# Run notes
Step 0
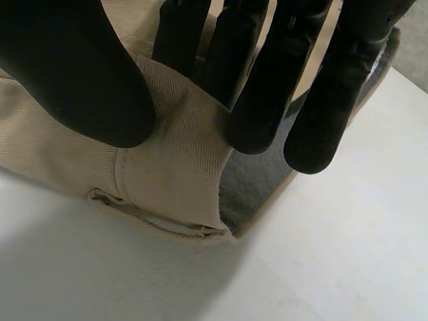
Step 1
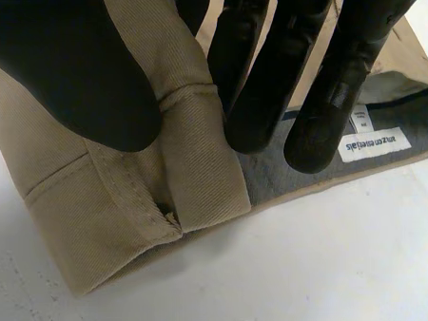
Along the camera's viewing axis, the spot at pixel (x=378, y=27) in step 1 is 109 mm out.
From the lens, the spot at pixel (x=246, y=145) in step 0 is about 120 mm away.
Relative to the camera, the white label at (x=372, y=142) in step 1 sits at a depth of 247 mm.
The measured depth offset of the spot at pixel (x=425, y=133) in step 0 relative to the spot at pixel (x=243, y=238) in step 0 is 266 mm.
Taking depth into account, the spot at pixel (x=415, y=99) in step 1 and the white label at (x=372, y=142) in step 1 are 67 mm apart.
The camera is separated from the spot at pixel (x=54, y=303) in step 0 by 118 mm.
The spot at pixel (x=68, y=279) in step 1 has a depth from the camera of 127 mm.
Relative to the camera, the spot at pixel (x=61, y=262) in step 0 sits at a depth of 128 mm.
